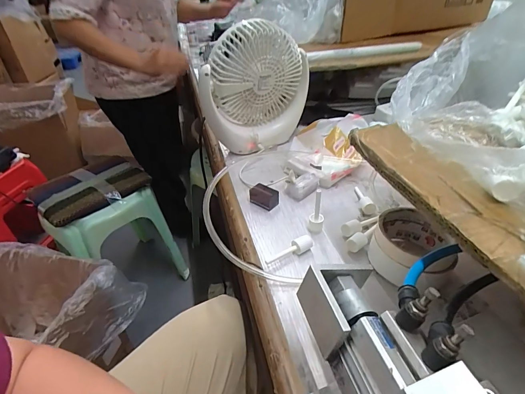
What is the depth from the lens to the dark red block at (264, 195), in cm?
48.1
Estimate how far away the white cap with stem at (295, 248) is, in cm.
38.7
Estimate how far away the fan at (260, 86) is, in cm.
56.8
